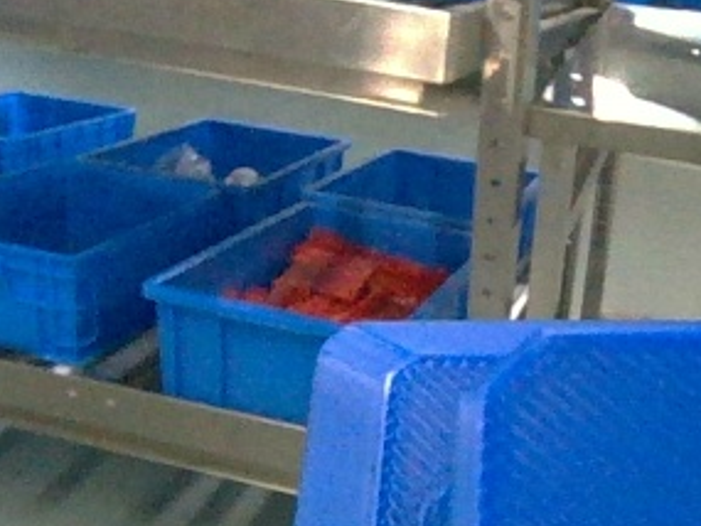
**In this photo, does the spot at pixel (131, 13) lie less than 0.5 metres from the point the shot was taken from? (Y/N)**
N.

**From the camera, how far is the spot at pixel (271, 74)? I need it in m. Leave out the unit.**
1.07

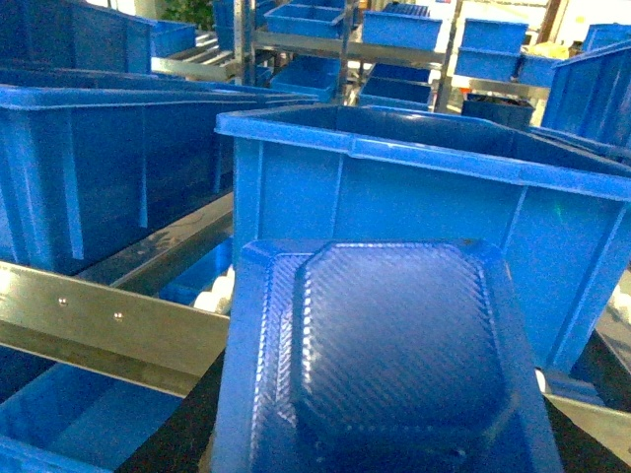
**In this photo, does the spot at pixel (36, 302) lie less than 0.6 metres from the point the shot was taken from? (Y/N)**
Y.

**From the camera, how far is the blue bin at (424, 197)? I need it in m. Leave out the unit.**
0.30

